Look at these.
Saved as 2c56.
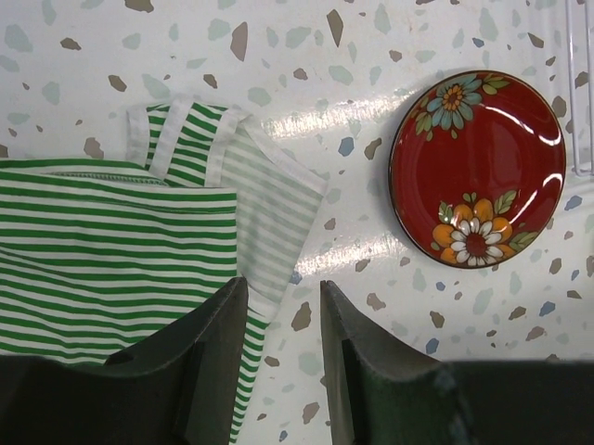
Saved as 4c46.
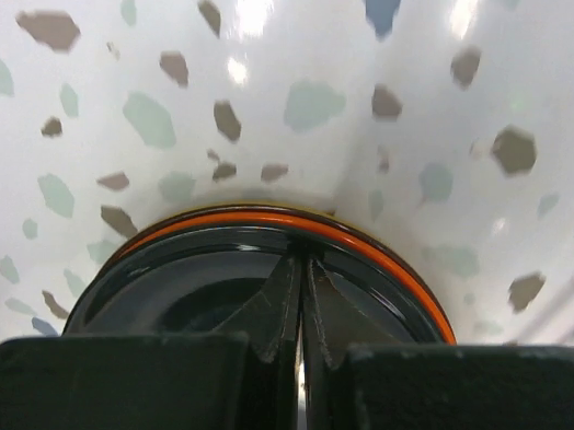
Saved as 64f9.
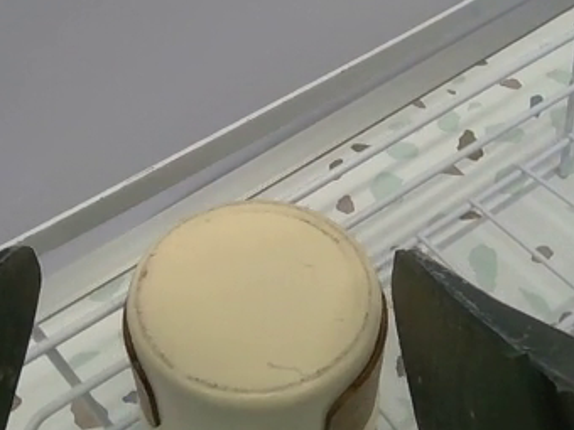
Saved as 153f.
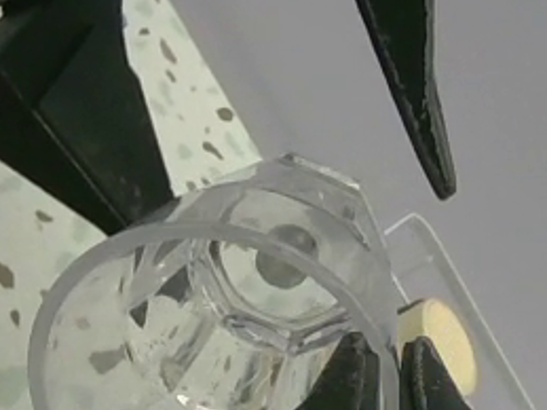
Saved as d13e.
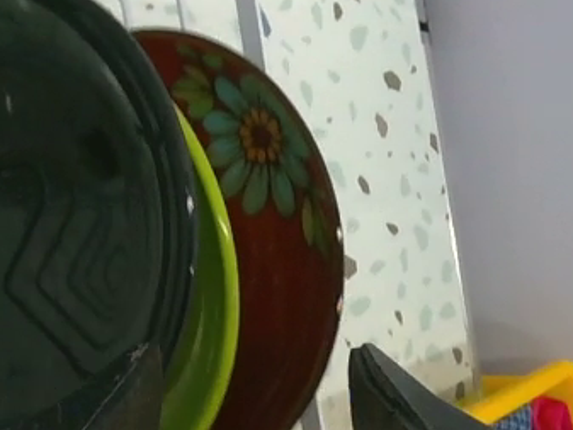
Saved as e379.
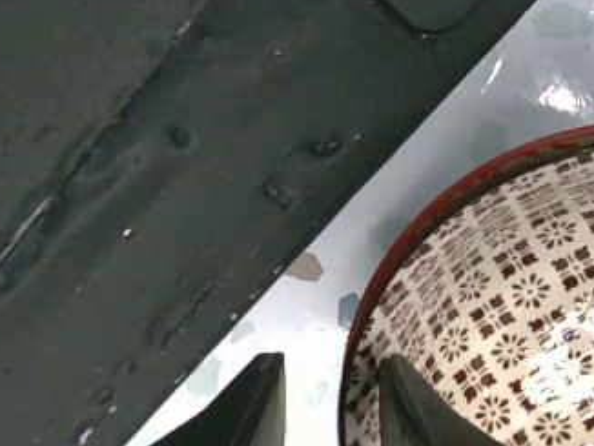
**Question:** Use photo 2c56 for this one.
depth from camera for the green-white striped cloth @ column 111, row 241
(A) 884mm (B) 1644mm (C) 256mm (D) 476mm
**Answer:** (C) 256mm

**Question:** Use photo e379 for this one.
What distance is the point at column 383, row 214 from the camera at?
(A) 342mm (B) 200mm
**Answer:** (B) 200mm

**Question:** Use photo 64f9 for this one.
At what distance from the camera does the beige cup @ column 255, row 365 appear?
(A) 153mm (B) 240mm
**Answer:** (A) 153mm

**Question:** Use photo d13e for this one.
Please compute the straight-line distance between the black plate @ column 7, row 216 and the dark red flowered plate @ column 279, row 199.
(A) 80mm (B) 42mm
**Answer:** (A) 80mm

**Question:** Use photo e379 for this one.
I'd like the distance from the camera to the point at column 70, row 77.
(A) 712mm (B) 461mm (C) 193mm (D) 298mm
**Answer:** (C) 193mm

